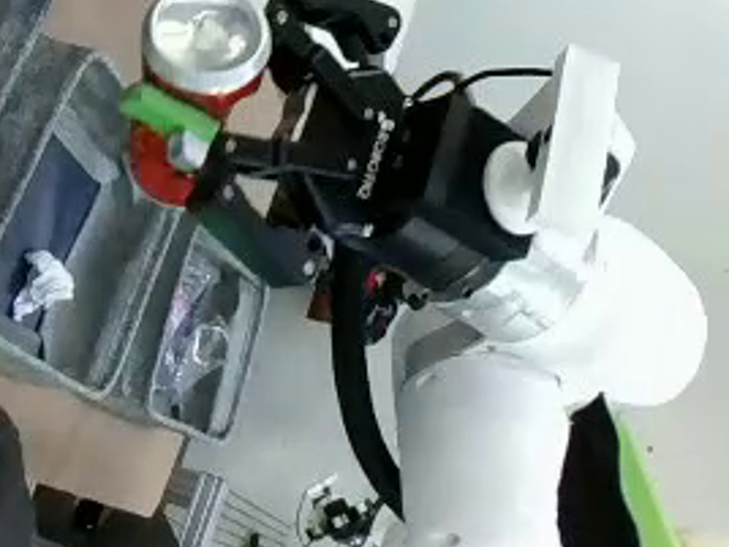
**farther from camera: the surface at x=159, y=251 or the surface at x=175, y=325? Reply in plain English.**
The surface at x=175, y=325 is deeper.

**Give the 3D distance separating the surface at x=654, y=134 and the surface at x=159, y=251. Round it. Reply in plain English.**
It's about 2.55 m.

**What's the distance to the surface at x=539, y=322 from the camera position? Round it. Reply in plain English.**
Maybe 0.49 m.

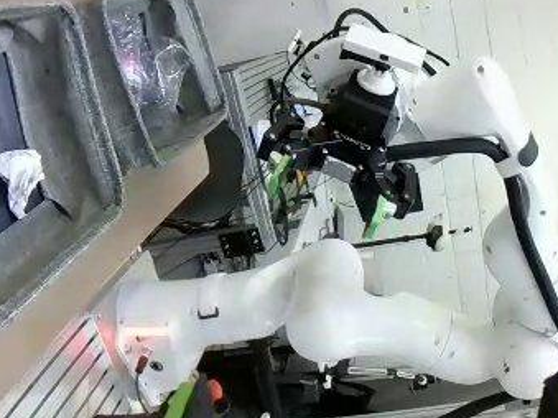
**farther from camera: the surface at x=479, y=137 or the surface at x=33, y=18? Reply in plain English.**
The surface at x=479, y=137 is deeper.

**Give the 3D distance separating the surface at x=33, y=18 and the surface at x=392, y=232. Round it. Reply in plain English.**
It's about 3.36 m.

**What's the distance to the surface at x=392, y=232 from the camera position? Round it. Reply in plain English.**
Maybe 3.74 m.

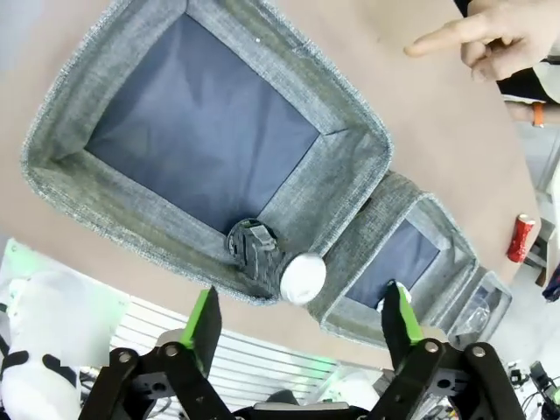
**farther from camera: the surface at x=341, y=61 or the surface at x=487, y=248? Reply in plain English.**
The surface at x=487, y=248 is deeper.

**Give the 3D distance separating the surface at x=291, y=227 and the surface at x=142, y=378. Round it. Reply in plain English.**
It's about 0.29 m.

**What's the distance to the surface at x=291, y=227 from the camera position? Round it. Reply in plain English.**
Maybe 0.37 m.

